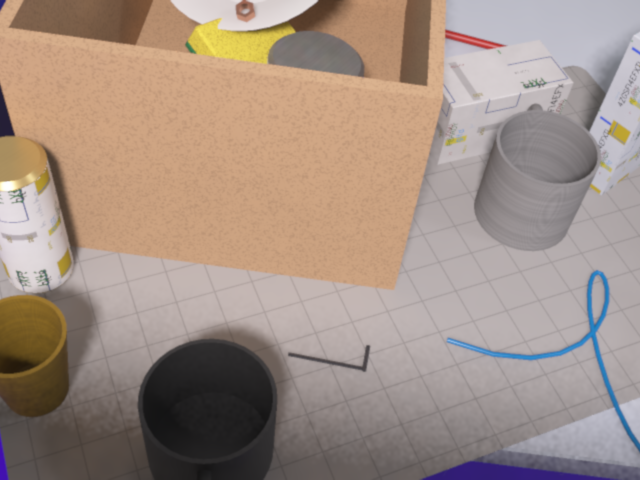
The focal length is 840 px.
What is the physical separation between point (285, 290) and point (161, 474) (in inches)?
7.80

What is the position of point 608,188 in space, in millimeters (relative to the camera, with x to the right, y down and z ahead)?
(280, -50, 812)

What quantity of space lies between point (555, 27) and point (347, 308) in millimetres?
473

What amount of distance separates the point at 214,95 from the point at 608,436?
1.303 ft

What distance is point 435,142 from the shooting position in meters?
0.812

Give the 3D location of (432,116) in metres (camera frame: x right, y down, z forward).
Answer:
(0.075, -0.083, 0.564)

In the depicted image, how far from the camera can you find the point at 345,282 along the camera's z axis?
0.723 metres

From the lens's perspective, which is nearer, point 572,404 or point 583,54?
point 572,404

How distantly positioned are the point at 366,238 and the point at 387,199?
0.051 meters

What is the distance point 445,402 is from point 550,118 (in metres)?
0.275

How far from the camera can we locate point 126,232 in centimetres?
70.3

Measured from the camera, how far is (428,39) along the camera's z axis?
0.599 meters

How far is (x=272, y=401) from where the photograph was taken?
57.5 cm

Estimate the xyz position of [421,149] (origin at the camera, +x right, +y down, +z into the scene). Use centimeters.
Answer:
(7.1, -6.3, 58.9)

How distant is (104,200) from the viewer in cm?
67.4

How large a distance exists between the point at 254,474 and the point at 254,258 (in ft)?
0.637

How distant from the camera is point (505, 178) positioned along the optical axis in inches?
28.15

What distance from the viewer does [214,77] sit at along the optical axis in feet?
1.837

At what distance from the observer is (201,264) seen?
726 millimetres
